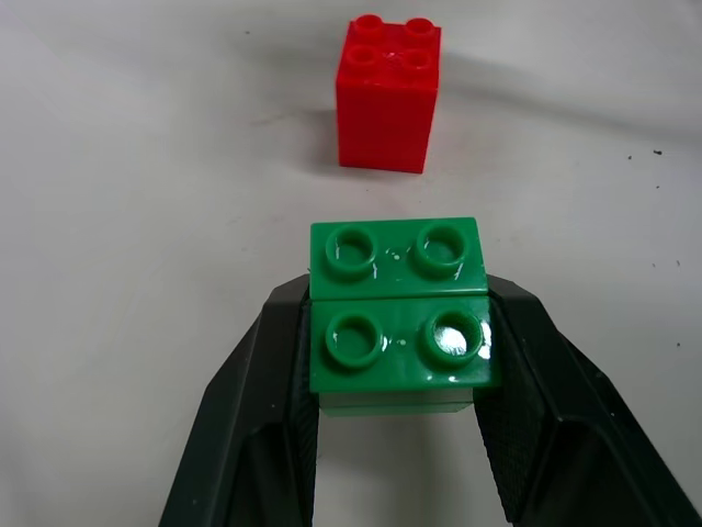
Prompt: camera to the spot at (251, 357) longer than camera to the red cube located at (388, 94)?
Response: nope

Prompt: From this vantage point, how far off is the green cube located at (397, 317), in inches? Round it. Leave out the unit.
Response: 3

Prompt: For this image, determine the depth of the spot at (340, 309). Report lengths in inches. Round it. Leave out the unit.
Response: 3

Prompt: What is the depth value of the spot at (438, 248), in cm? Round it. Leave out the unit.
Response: 8

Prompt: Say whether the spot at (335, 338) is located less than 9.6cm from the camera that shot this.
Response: yep

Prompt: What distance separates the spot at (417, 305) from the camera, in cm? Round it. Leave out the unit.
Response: 8

